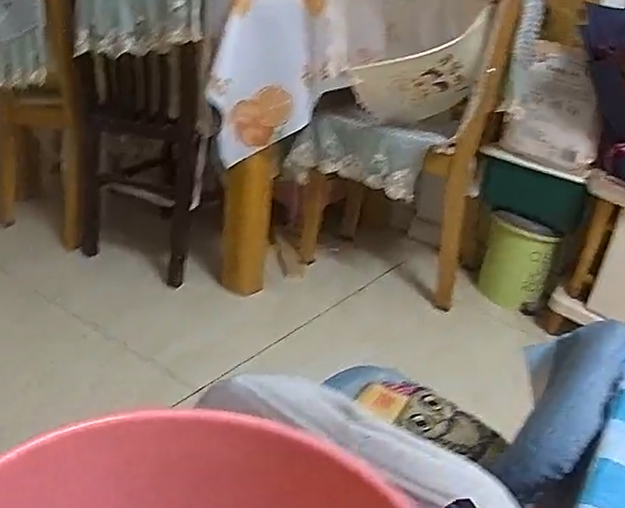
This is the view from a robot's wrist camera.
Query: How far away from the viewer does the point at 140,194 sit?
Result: Approx. 1397 mm.
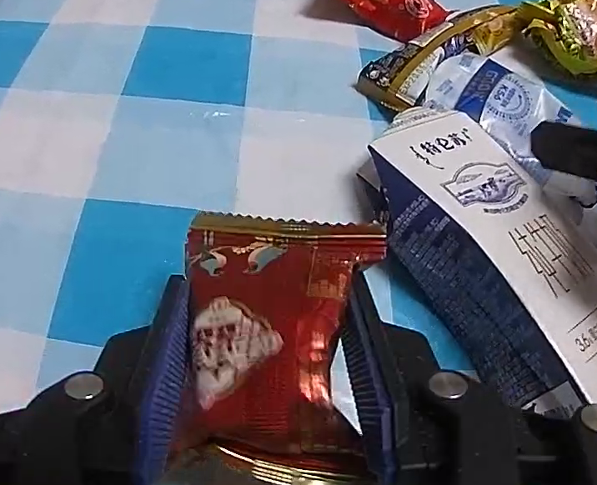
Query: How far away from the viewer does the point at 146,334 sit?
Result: Approx. 96 mm.
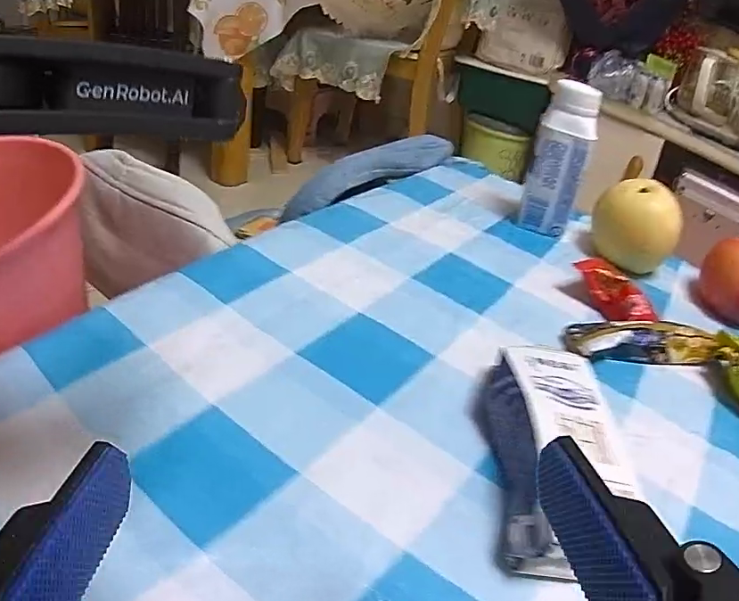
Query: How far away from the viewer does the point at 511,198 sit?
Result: Approx. 530 mm.
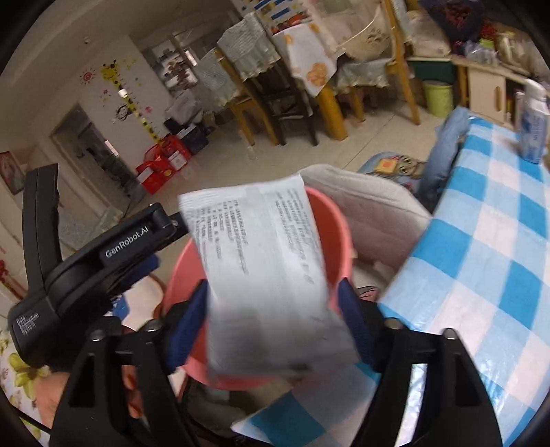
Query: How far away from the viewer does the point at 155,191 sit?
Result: Approx. 2507 mm.
